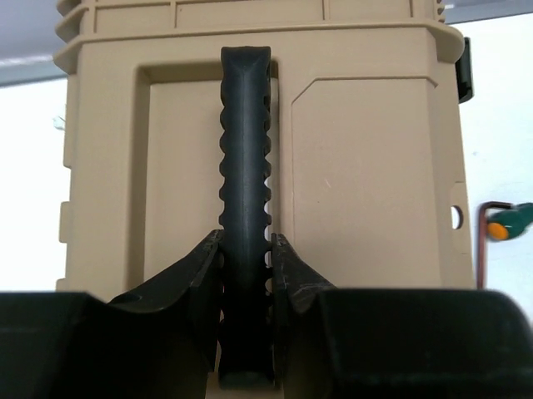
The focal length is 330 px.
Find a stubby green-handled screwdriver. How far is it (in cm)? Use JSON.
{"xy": [505, 224], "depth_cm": 37.5}
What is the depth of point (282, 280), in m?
0.09
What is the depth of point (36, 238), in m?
0.38
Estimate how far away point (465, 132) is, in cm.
41.4
